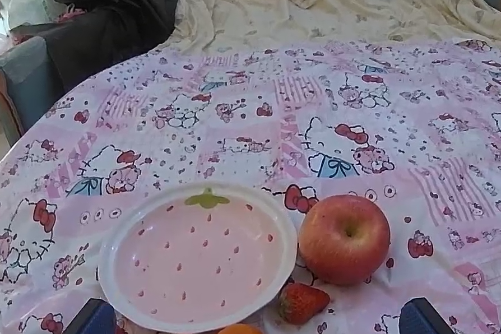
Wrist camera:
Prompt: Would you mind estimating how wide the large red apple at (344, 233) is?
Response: 7.8cm, roughly.

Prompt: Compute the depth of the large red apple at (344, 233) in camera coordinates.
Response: Somewhere near 28.7cm.

